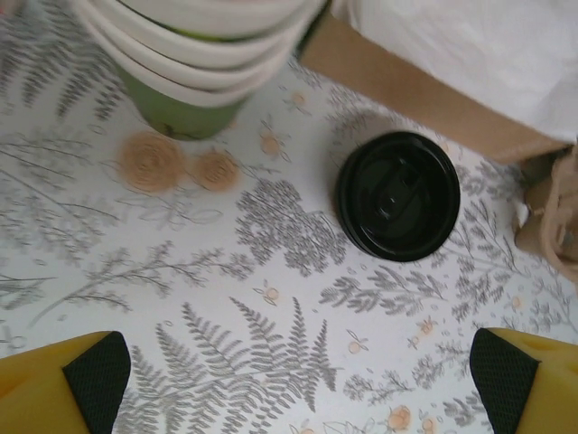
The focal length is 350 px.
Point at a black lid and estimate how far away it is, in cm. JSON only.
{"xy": [398, 185], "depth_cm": 25.6}
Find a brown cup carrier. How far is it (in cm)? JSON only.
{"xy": [548, 205], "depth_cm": 26.9}
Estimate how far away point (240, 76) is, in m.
0.121
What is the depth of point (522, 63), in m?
0.271
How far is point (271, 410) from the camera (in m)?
0.231
